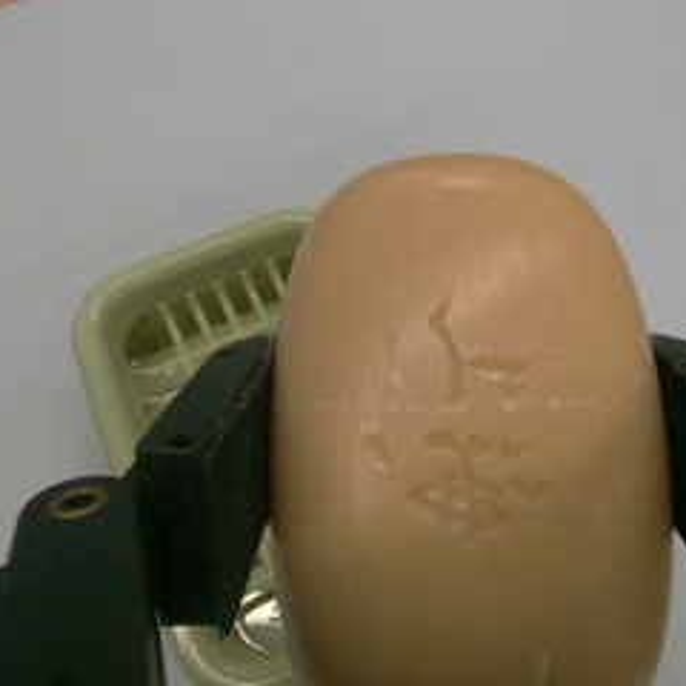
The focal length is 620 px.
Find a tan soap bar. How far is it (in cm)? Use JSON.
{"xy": [473, 515], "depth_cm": 7.0}
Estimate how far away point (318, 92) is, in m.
0.254
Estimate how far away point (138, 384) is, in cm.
17.8
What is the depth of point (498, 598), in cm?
6.9
